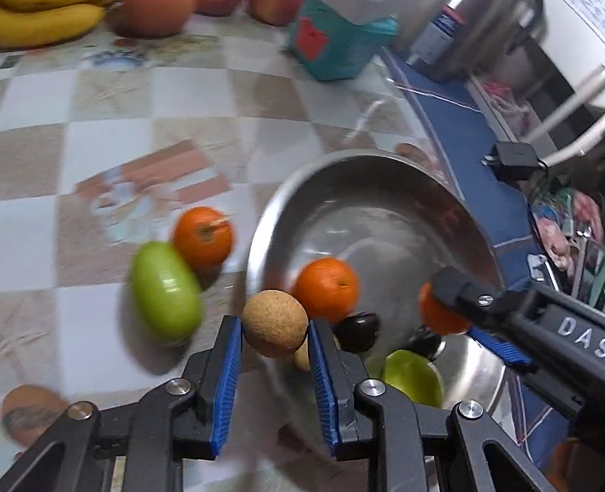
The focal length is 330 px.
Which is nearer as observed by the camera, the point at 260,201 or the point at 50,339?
the point at 50,339

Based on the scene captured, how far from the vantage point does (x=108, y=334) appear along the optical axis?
0.497 feet

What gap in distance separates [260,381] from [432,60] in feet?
1.514

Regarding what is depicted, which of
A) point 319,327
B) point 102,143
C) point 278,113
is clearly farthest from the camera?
point 278,113

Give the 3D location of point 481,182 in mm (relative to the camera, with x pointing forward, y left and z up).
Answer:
(362, -226, 78)

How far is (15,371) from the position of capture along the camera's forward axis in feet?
0.387

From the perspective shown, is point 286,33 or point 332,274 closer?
point 332,274

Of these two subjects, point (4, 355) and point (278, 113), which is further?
point (278, 113)

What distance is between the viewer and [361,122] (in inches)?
11.81

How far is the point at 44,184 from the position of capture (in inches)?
6.28

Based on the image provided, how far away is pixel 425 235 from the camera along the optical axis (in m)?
0.275

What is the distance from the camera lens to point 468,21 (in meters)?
0.329

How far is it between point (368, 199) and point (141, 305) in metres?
0.185

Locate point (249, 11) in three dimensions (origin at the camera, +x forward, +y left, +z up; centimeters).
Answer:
(31.7, 5.7, 28.2)

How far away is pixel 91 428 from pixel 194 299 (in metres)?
0.100

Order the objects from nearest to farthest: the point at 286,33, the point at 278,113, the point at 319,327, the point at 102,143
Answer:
the point at 319,327 → the point at 102,143 → the point at 278,113 → the point at 286,33

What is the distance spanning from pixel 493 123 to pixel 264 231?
1.640 ft

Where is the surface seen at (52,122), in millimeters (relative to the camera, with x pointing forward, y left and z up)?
(173, 178, 90)

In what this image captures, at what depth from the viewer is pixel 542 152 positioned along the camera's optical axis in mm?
445

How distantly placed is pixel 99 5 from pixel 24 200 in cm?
21.1

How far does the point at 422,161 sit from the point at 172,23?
10.99 inches

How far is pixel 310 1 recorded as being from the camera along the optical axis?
24.7 centimetres

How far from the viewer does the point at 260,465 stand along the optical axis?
0.157m
